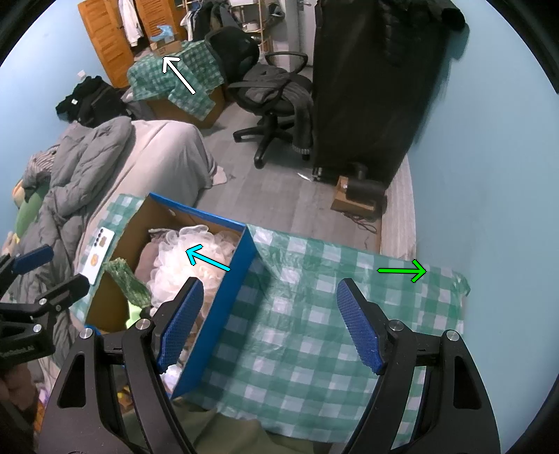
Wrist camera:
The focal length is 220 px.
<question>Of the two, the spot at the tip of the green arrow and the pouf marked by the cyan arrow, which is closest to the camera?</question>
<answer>The pouf marked by the cyan arrow</answer>
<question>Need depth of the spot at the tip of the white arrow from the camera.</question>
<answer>106.2cm</answer>
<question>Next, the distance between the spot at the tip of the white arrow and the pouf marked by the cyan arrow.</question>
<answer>158.5cm</answer>
